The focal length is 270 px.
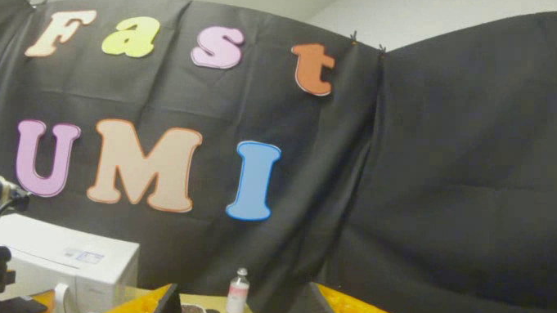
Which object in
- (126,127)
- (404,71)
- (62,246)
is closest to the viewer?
(62,246)

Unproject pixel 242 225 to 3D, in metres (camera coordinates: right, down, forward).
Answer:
(-0.123, 0.274, 0.876)

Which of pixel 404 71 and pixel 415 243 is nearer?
pixel 415 243

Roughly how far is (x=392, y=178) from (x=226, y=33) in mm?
881

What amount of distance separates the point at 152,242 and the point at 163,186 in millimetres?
219

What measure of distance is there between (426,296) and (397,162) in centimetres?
51.2

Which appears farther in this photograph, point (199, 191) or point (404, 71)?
point (404, 71)

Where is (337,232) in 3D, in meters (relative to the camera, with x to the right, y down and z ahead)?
(0.236, 0.331, 0.968)

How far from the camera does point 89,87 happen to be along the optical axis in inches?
28.82

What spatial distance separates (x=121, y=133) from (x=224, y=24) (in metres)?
0.64

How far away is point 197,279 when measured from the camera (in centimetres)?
79.0

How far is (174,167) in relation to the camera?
0.81m

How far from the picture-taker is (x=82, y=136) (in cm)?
70.9

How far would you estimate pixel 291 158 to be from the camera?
0.95 m

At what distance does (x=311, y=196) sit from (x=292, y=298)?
1.572 feet

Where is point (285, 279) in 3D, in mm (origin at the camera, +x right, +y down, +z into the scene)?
(39, 533, 902)

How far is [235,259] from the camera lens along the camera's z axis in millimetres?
845

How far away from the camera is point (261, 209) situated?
89.3 centimetres

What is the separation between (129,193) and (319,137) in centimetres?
71.8

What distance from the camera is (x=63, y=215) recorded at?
65.0 cm

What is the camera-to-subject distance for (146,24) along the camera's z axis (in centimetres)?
83.0

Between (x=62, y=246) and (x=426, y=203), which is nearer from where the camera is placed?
(x=62, y=246)

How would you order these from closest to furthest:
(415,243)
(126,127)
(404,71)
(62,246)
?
(62,246) → (415,243) → (126,127) → (404,71)
